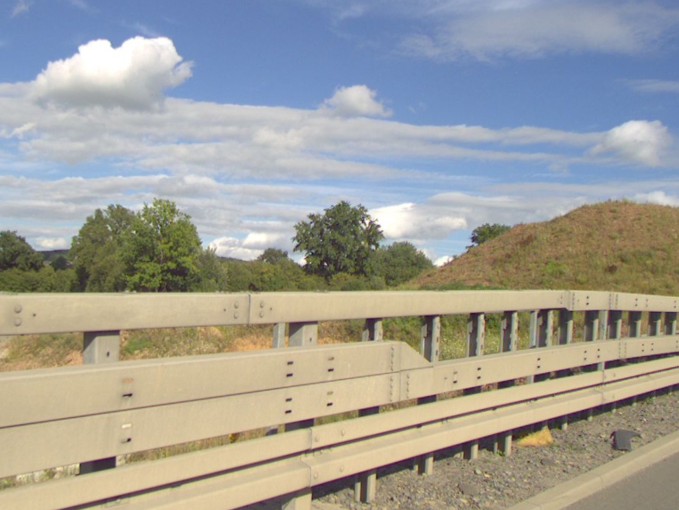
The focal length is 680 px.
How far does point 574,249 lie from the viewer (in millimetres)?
78602

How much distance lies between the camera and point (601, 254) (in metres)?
76.6

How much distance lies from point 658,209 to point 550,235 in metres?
11.9

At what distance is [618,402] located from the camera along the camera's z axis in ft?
26.6

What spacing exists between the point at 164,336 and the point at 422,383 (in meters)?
26.0

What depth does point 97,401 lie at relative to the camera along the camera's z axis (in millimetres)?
41053

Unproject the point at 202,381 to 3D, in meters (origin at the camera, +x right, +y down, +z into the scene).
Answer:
(-8.83, 7.79, 42.67)

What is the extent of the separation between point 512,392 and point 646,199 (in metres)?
85.7

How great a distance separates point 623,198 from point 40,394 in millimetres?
69108

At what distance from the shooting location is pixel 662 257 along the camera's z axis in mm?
74780

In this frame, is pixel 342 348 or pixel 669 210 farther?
pixel 669 210

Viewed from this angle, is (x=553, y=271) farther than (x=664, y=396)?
Yes

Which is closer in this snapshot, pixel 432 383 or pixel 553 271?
pixel 432 383

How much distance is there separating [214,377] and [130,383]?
18.6 ft

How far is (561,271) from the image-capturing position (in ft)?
247

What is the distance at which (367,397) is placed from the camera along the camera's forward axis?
22.2 metres

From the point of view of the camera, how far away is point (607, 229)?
80571mm

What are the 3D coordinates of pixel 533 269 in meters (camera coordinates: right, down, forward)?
(20.17, 1.53, 78.17)

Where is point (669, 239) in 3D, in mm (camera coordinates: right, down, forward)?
(33315, -1449, 77848)

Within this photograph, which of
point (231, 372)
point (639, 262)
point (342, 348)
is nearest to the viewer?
point (342, 348)

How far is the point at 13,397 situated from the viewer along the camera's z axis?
1590 inches

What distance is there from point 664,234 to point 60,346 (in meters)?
62.6

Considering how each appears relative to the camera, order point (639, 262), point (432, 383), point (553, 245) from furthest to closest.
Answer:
point (553, 245)
point (639, 262)
point (432, 383)
